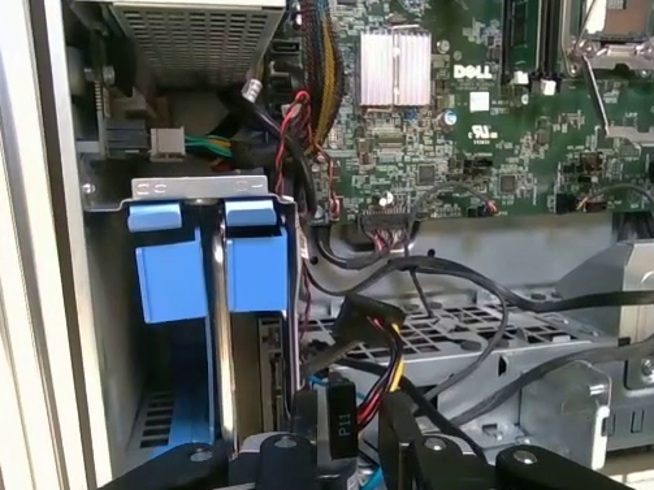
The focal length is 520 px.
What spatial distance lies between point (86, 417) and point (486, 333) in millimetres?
219

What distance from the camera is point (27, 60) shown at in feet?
0.952

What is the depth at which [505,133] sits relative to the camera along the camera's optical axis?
0.343 meters

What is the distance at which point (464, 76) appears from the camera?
0.330m

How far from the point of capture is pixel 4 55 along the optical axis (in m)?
0.287

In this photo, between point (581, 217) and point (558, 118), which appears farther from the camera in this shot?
point (581, 217)

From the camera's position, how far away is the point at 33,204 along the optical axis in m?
0.301

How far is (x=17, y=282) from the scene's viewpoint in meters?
0.305

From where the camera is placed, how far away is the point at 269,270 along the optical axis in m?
0.180

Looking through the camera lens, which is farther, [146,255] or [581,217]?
[581,217]

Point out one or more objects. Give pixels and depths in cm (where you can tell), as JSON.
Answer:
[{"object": "black cable connector", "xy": [337, 419]}, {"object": "disk", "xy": [255, 270], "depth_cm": 17.8}]

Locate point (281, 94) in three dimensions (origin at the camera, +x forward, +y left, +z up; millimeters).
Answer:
(302, 27, 88)

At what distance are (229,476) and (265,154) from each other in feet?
0.576

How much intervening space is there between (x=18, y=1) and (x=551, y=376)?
349 mm

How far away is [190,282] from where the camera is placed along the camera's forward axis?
0.173 metres

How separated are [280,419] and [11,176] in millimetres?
224

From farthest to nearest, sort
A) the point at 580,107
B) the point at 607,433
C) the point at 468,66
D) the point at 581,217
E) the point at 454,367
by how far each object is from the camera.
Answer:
the point at 581,217
the point at 580,107
the point at 468,66
the point at 607,433
the point at 454,367

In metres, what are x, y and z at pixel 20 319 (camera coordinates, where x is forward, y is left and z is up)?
(0.308, 0.189, -0.046)
